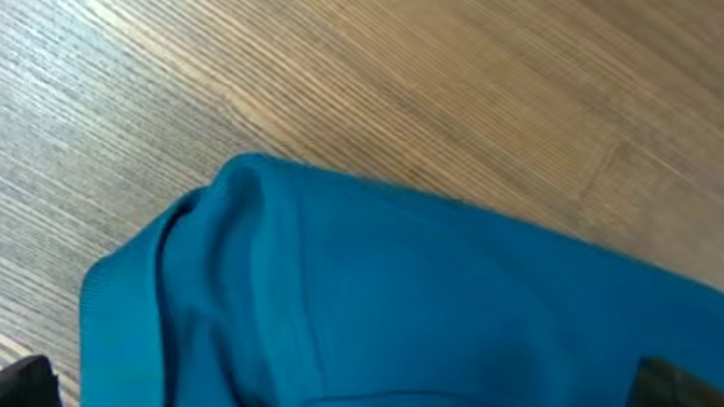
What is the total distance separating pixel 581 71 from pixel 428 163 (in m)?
0.090

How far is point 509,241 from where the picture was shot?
265 mm

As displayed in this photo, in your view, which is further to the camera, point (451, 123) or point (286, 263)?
point (451, 123)

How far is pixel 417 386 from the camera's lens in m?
0.254

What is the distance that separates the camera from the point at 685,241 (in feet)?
0.963

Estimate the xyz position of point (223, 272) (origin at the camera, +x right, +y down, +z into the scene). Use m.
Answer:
(-0.057, 0.028, 0.243)

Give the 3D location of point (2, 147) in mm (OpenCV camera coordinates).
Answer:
(-143, -22, 229)

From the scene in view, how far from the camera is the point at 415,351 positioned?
0.831ft

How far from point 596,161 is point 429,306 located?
0.359 ft

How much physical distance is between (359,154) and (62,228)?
126 mm

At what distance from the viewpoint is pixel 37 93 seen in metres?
0.232

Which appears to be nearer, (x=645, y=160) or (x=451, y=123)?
(x=451, y=123)

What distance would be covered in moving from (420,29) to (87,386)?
20.6cm

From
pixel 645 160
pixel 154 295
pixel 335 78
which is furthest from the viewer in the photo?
pixel 645 160

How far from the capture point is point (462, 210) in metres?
0.263

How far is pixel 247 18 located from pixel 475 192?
127 mm

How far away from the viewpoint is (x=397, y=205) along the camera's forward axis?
0.834 feet

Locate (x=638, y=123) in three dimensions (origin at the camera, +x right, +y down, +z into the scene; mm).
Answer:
(135, -39, 288)

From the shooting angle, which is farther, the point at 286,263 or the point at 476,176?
the point at 476,176

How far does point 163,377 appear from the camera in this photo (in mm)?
234

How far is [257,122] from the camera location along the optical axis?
0.250 m

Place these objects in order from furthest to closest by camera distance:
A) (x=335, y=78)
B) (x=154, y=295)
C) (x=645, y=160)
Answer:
(x=645, y=160) → (x=335, y=78) → (x=154, y=295)

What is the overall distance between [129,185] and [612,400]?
0.766 ft
